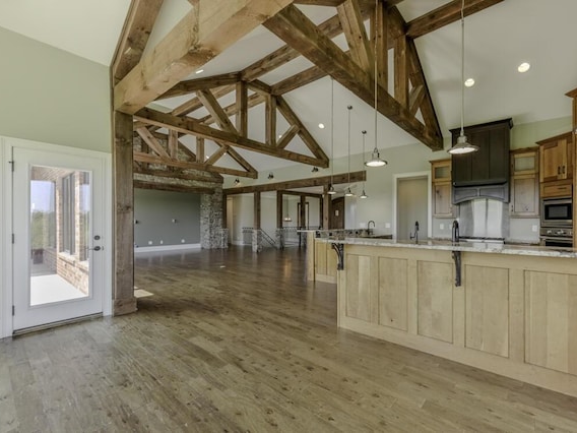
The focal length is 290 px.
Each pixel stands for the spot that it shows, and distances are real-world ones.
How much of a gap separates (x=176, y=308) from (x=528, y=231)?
6600mm

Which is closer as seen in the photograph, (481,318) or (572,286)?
(572,286)

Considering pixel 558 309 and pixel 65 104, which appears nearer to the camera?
pixel 558 309

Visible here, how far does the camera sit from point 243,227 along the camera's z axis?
15221 millimetres

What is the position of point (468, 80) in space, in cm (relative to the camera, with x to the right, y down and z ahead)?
(341, -256, 533)

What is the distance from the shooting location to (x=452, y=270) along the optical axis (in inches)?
103

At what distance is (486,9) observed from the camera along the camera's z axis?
166 inches

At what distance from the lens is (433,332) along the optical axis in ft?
8.86

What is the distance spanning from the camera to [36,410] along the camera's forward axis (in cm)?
203

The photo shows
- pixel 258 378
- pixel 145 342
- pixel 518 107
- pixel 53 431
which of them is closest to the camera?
pixel 53 431

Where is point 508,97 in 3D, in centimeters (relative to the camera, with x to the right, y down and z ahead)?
(422, -228, 537)

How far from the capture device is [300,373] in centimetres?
240

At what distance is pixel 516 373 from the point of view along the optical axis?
7.39 ft

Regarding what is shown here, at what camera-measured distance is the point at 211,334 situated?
3244mm

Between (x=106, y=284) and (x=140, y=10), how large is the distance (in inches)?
130

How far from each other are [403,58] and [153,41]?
386cm

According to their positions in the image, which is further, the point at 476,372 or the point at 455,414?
the point at 476,372

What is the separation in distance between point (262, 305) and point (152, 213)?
32.0 feet

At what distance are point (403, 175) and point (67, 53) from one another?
695cm

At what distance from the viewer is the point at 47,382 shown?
2363 mm

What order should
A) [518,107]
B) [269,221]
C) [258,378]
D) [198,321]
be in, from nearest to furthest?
[258,378]
[198,321]
[518,107]
[269,221]

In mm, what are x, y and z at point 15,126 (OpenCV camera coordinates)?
(-2944, -973, 3294)

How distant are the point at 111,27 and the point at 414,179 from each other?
7424 mm
